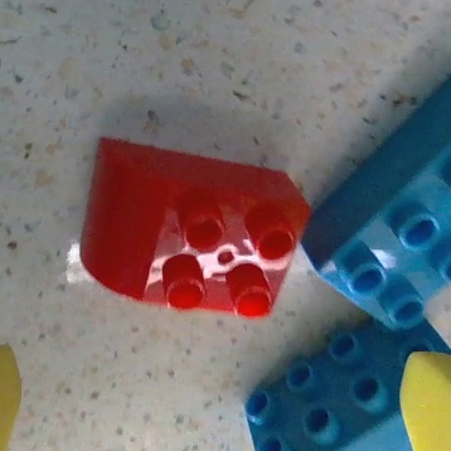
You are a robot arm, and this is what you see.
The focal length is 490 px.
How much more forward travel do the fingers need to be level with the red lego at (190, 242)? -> 1.9 cm.
